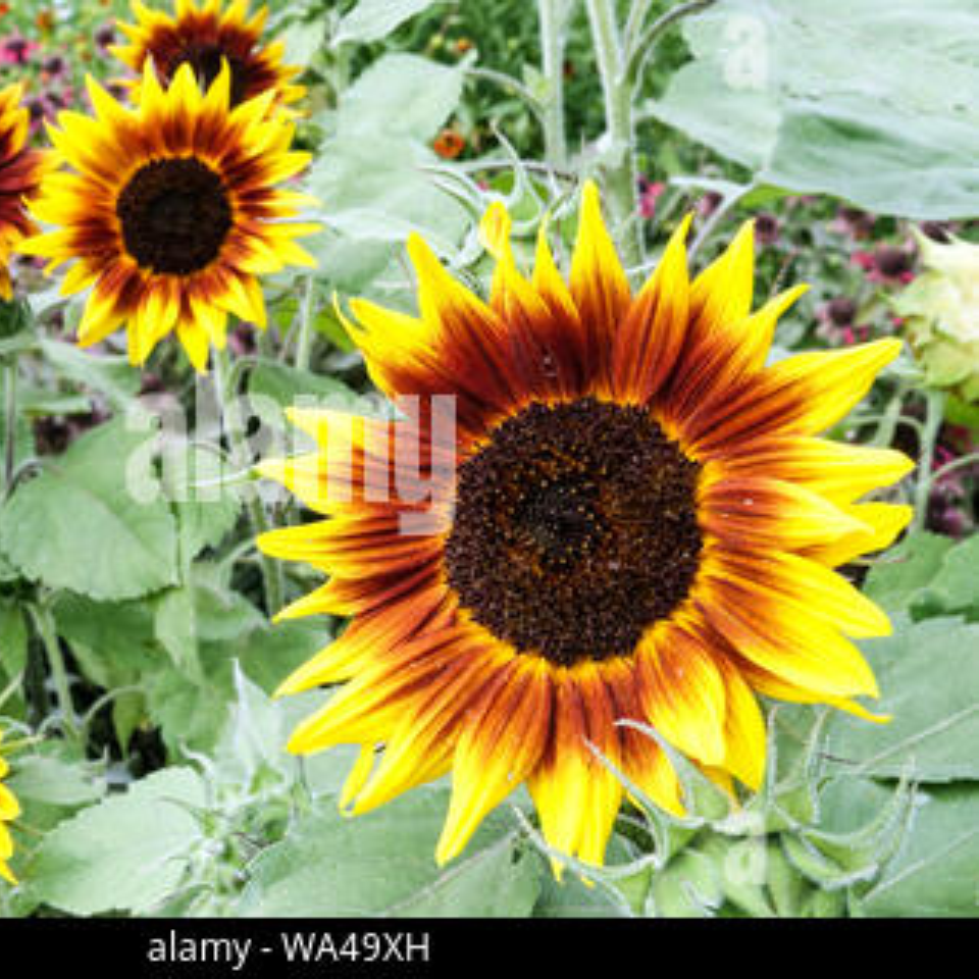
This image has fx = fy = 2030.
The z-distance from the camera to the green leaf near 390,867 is 485 mm.
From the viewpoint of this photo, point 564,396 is 501 mm away.
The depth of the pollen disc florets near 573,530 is 478 mm.
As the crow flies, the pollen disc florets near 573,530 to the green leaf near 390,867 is 92 mm.
